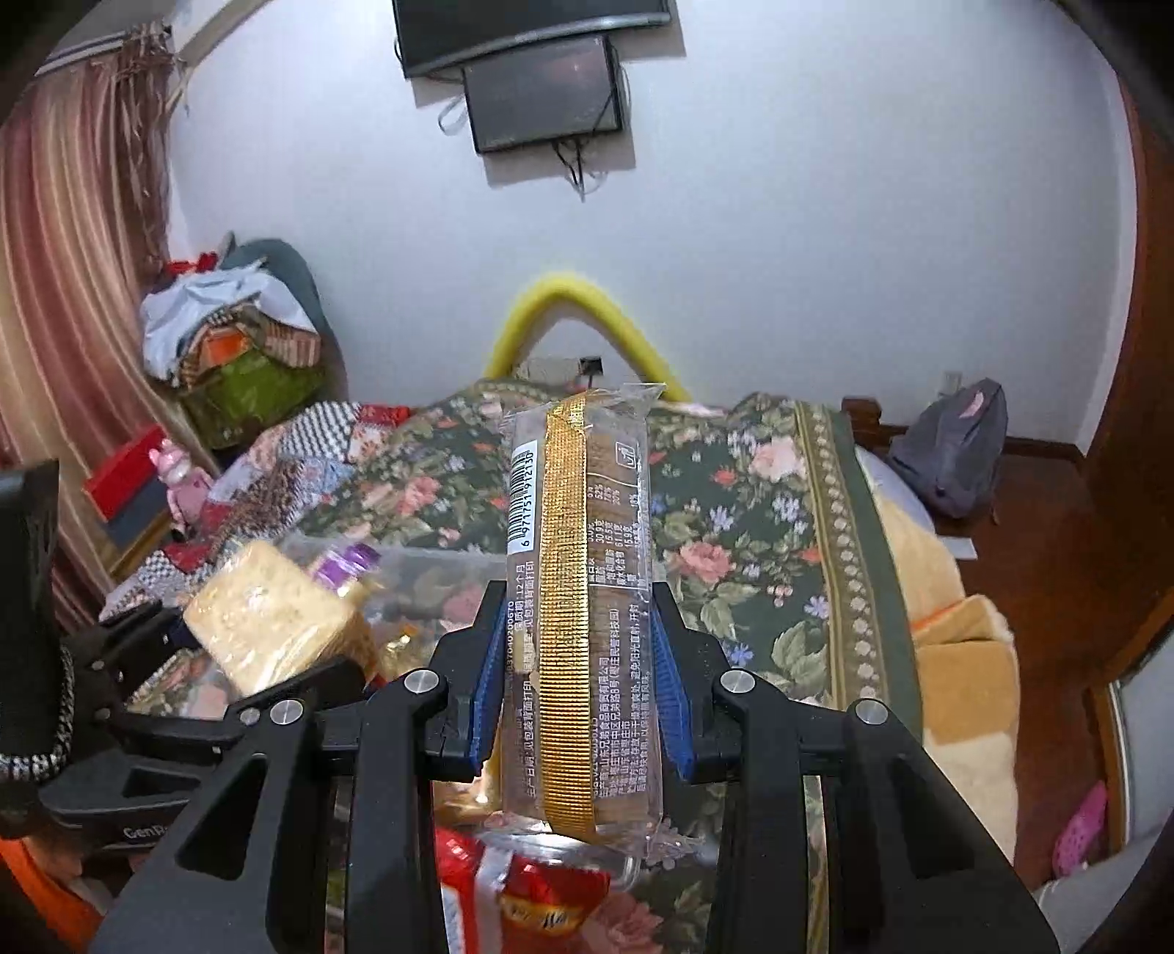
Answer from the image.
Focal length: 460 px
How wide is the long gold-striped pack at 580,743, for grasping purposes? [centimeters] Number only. 3.2
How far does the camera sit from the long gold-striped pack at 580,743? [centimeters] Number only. 8.3
